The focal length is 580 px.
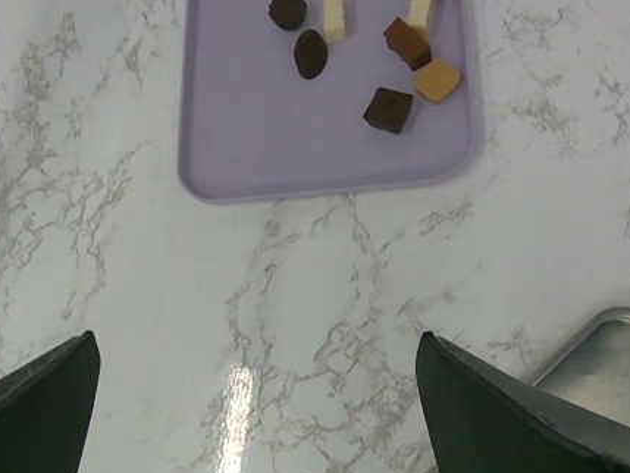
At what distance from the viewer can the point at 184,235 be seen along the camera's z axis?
442mm

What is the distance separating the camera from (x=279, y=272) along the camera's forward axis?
41.6 cm

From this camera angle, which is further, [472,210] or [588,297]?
[472,210]

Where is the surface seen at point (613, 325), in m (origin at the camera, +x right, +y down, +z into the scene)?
(0.178, 0.054, 0.357)

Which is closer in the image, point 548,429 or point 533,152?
point 548,429

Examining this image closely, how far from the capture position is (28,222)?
47.8 centimetres

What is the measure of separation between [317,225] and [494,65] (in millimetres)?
169

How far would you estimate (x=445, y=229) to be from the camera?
400mm

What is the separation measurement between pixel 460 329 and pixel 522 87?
0.176 meters

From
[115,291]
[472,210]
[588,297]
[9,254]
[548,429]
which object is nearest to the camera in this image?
[548,429]

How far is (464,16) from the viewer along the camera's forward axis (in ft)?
1.422

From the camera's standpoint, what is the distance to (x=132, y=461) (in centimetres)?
39.8

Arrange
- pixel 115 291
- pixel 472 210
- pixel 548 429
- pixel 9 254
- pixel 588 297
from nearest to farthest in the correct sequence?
pixel 548 429 → pixel 588 297 → pixel 472 210 → pixel 115 291 → pixel 9 254

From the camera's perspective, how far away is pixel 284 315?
406 millimetres

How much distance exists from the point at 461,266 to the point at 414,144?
0.308 feet

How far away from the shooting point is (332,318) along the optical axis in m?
0.399

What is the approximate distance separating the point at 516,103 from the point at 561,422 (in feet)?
1.187

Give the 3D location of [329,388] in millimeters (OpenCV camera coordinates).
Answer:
(10, 103, 385)

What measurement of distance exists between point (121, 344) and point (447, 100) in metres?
0.302

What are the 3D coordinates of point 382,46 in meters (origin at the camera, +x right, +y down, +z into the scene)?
(0.050, -0.143, 0.449)

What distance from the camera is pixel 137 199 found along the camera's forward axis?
460 millimetres

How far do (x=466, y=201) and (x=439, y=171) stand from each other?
0.094ft

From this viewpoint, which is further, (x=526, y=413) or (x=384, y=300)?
(x=384, y=300)
